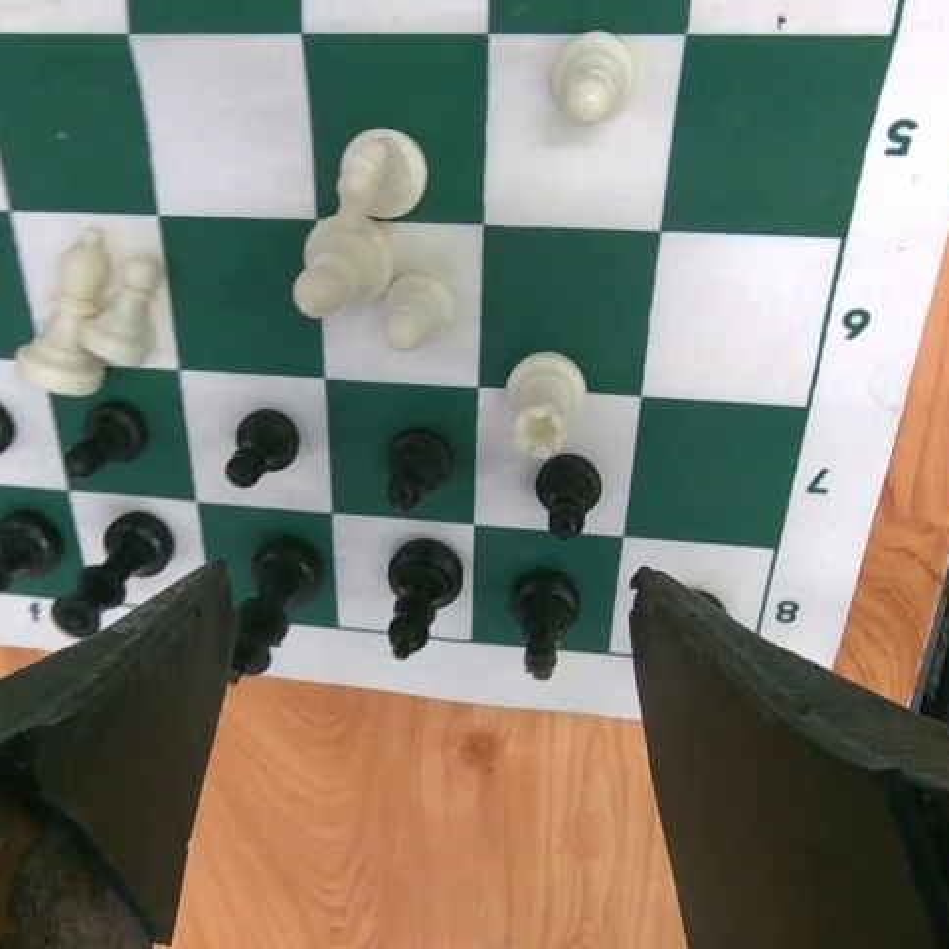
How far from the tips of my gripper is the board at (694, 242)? around 3.6 inches
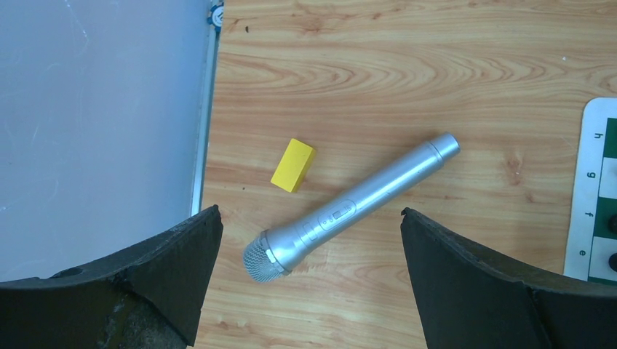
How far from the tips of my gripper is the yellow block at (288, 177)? around 6.6 inches
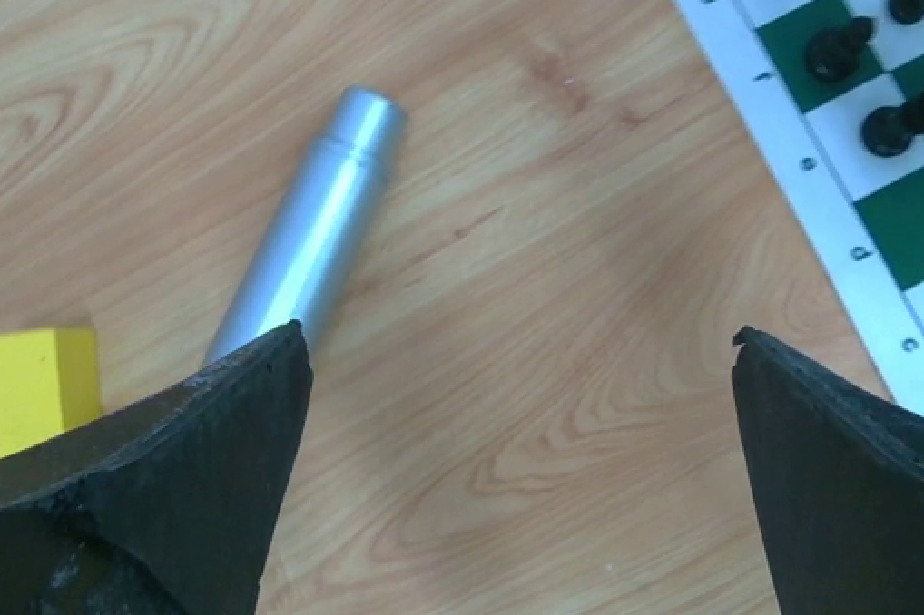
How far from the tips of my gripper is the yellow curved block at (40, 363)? around 7.8 inches
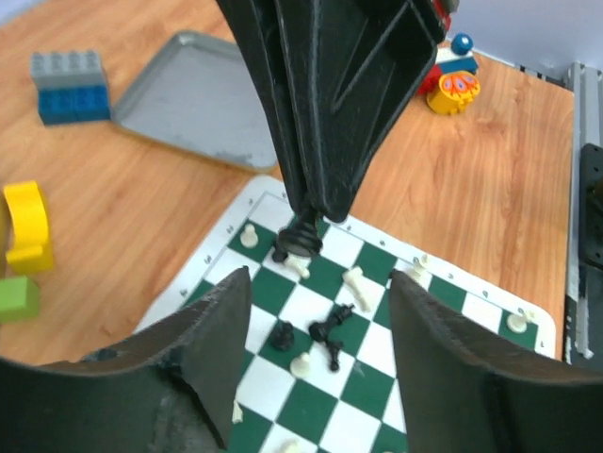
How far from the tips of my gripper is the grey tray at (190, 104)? around 15.0 inches
